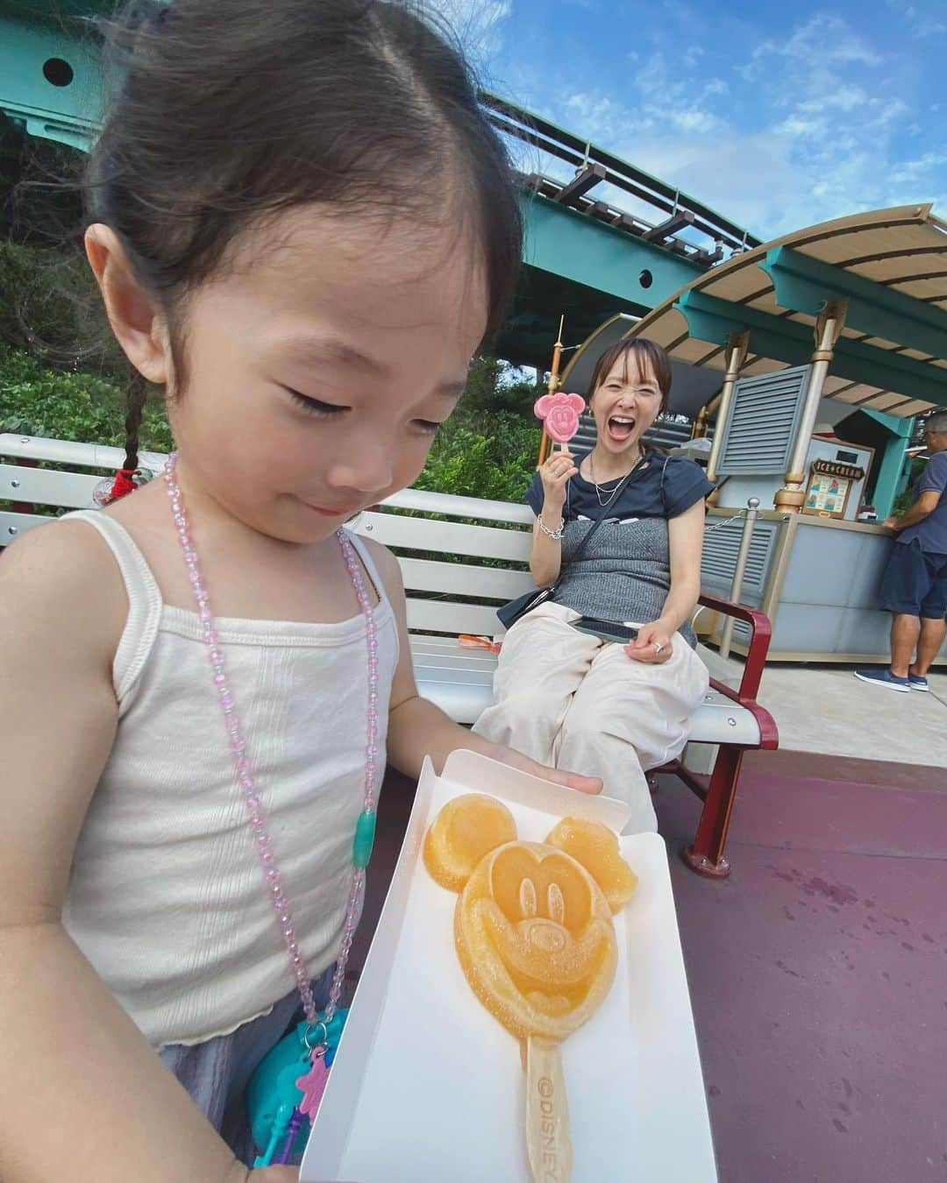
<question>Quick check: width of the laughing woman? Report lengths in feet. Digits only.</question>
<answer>1.2</answer>
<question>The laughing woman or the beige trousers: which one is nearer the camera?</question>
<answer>beige trousers</answer>
